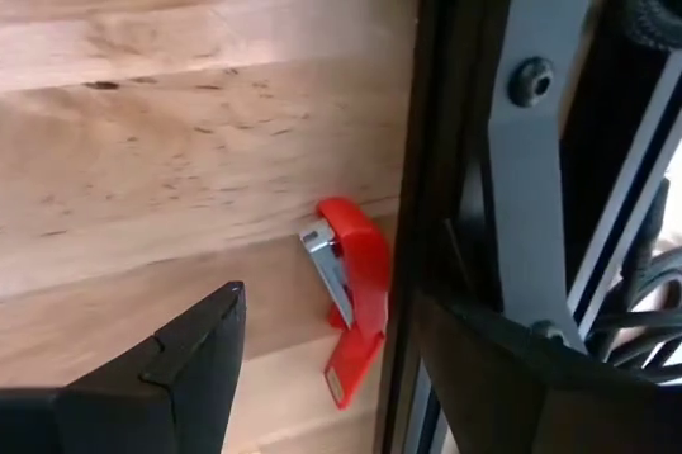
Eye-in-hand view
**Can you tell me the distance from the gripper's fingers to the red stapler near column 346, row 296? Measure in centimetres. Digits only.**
1.1

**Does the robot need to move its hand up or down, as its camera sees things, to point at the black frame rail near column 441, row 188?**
up

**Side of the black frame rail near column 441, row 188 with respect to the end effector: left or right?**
right

